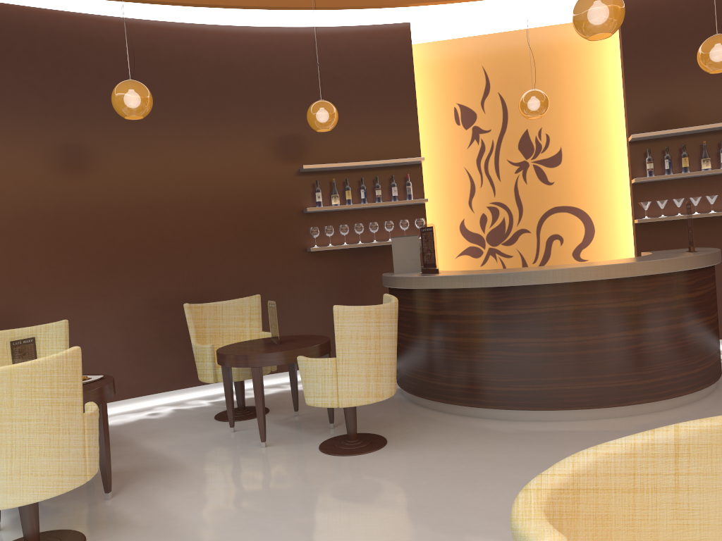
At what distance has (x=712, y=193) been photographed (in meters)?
6.40

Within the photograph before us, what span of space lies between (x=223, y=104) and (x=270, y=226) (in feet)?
4.44

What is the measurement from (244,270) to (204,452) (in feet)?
8.14

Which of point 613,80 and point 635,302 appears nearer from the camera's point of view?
point 635,302

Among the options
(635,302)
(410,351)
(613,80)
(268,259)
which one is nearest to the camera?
(635,302)

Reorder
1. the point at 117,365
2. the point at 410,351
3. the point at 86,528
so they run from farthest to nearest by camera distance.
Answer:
the point at 117,365 > the point at 410,351 > the point at 86,528

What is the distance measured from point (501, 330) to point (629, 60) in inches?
149

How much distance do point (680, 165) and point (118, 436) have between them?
19.7 ft

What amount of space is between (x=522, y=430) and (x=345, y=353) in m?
1.41

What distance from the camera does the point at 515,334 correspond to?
14.8ft

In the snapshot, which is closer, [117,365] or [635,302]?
[635,302]

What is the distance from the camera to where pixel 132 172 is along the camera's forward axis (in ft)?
20.0

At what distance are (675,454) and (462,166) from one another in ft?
22.2

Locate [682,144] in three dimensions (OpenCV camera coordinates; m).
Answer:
(3.27, -1.28, 6.35)

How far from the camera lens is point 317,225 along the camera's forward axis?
682cm

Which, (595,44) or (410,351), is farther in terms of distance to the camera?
(595,44)

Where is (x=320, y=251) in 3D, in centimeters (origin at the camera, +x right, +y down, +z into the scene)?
(-44, -21, 684)

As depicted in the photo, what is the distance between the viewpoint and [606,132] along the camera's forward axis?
24.2 ft

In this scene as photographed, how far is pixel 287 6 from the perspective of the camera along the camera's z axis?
249 inches

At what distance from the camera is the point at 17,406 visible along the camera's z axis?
2.73 m

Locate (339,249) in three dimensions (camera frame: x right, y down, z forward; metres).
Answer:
(-0.24, -0.24, 6.88)

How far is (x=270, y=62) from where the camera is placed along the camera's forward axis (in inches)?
263

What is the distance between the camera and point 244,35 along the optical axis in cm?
658
